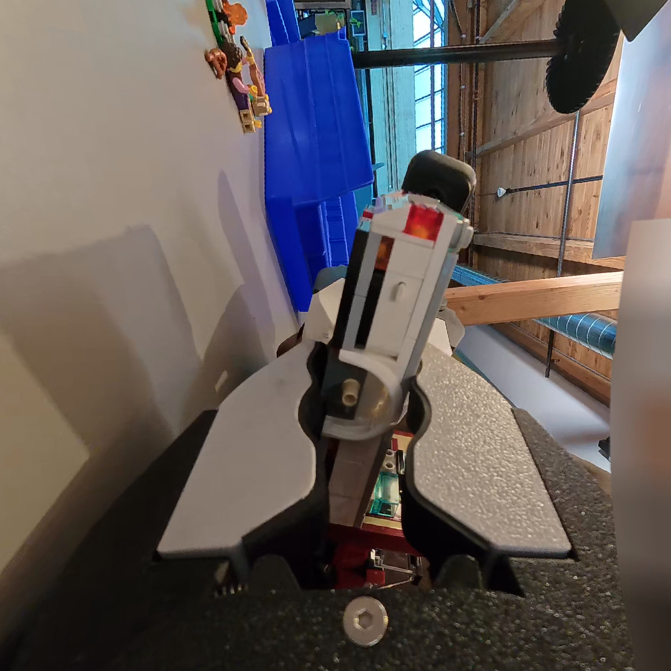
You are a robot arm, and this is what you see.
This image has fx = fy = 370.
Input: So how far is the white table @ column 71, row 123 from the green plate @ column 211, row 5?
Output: about 206 mm
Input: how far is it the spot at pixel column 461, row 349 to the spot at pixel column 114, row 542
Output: about 4899 mm
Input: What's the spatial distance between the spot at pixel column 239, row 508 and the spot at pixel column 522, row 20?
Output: about 6230 mm
